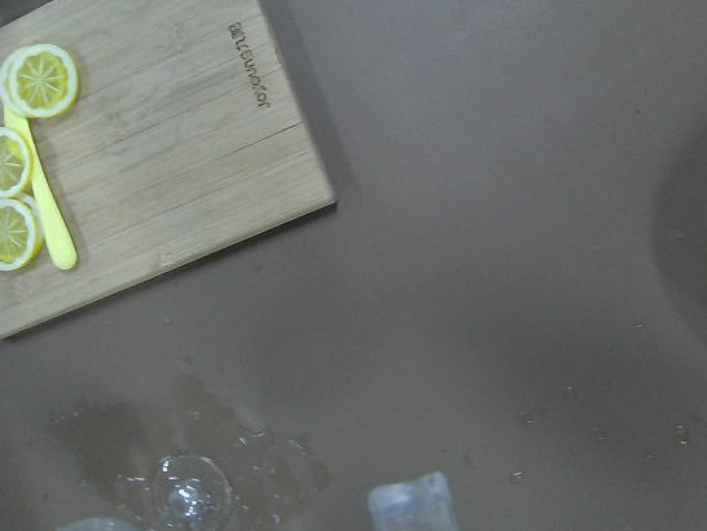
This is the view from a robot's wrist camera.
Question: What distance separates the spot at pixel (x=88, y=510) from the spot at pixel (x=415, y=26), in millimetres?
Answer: approximately 481 millimetres

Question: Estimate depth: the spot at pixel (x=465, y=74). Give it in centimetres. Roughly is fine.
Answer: approximately 44 centimetres

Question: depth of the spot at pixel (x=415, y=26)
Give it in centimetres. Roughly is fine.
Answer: approximately 45 centimetres

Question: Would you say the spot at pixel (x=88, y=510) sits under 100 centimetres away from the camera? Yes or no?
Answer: yes

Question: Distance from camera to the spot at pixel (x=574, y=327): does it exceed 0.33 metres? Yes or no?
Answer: yes

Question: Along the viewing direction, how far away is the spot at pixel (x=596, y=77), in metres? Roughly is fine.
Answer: approximately 0.42 metres

